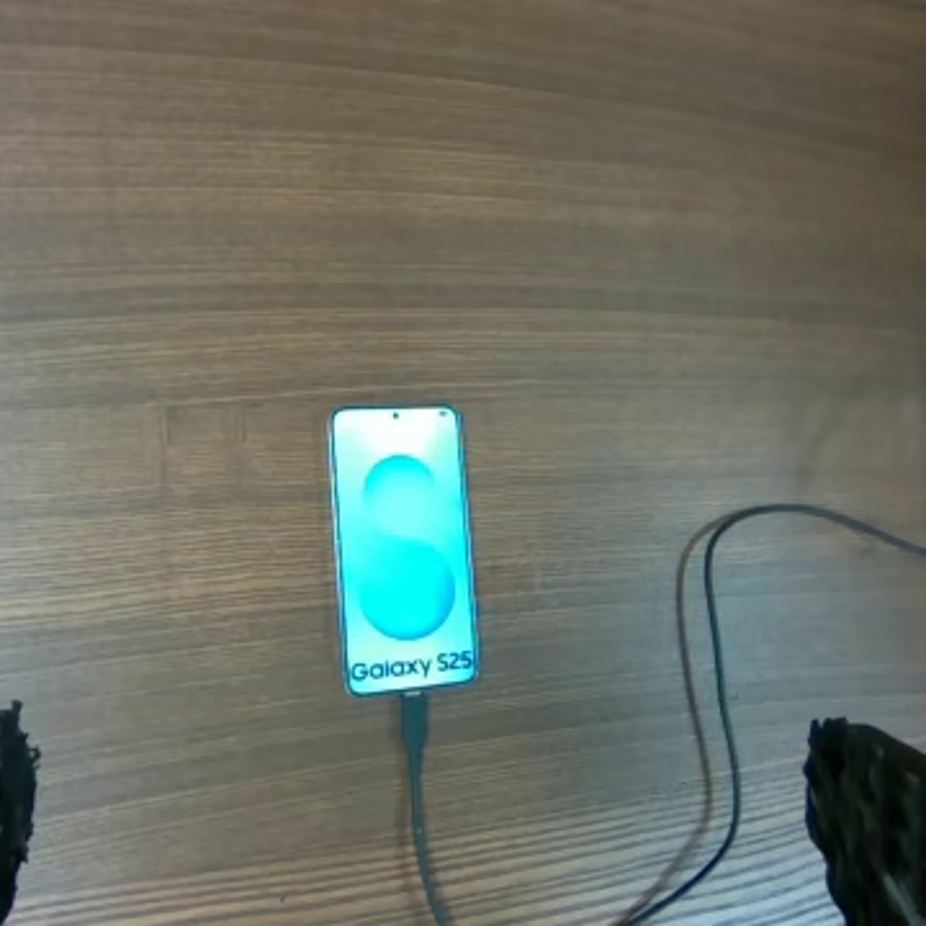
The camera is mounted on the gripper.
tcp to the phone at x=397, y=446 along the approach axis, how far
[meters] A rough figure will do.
0.32m more.
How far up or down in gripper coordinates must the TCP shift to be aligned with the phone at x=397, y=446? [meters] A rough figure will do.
You'd move 0.11m down.
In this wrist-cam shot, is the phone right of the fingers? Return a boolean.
False
